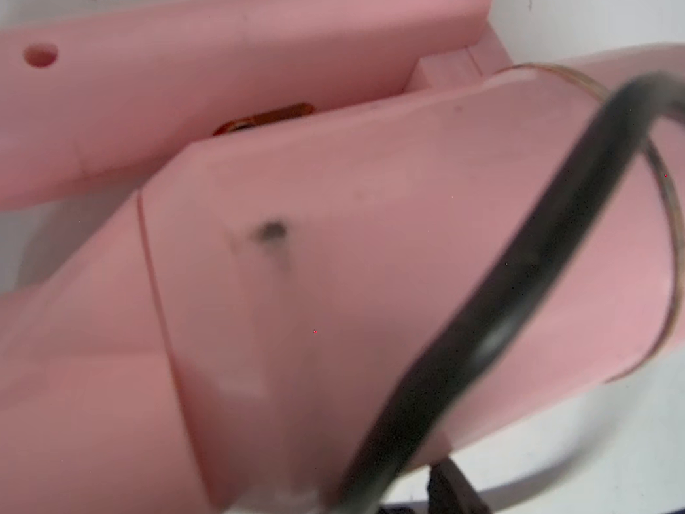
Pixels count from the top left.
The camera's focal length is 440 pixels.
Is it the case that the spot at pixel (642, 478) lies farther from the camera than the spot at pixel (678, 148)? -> Yes.
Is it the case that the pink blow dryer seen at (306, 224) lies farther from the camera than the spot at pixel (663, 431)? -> No.
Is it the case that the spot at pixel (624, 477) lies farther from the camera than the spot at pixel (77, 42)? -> Yes.
